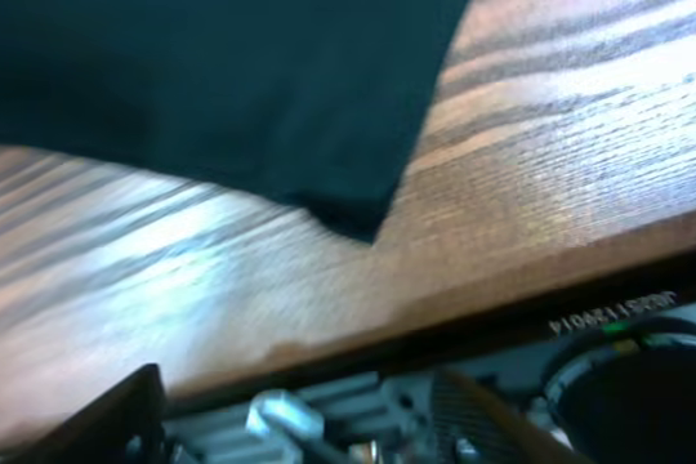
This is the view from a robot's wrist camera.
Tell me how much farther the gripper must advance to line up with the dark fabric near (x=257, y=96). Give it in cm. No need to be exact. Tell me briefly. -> 8 centimeters along the approach axis.
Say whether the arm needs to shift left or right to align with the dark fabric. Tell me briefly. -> Easy: left.
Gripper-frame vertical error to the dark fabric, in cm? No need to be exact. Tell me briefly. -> Approximately 5 centimeters up.
